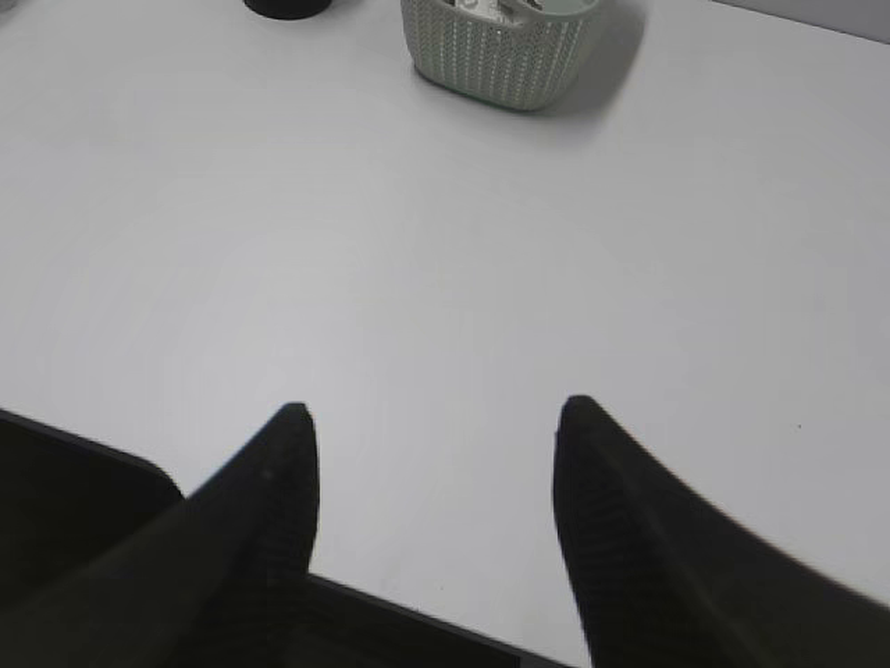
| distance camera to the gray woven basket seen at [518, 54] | 18.4 inches |
